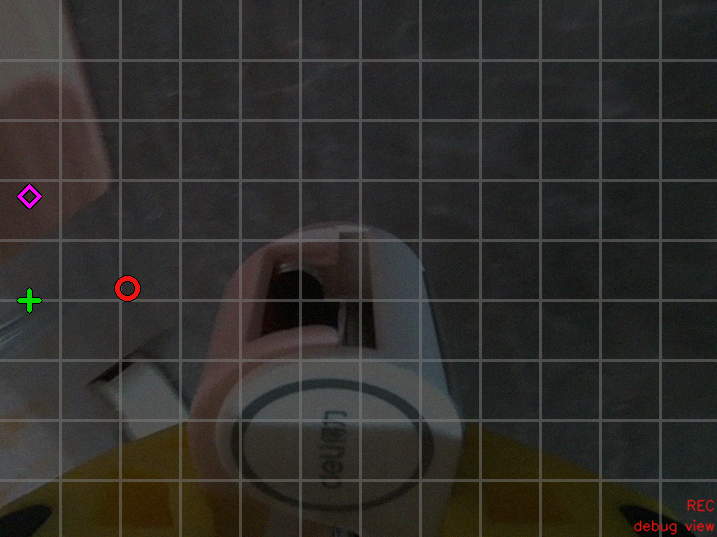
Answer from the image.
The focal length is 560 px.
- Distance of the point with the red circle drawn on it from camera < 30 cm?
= Yes.
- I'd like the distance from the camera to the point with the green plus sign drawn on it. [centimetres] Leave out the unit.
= 36.7
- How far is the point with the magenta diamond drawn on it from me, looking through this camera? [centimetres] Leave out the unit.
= 15.9
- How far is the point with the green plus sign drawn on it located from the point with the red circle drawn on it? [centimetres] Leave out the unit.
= 18.3
